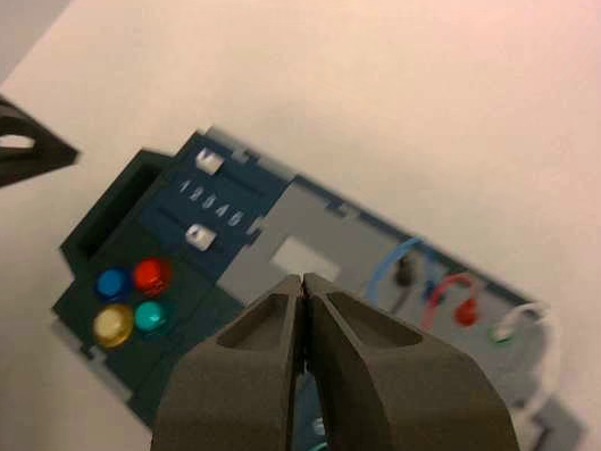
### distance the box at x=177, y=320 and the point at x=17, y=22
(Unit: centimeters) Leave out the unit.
54.7

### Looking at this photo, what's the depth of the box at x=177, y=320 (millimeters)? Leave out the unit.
358

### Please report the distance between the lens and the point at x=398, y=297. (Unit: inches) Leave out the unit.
12.9

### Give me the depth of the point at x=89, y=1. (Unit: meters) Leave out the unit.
0.682

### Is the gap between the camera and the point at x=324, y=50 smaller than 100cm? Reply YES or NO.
YES.

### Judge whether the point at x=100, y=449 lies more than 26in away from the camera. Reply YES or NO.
NO.

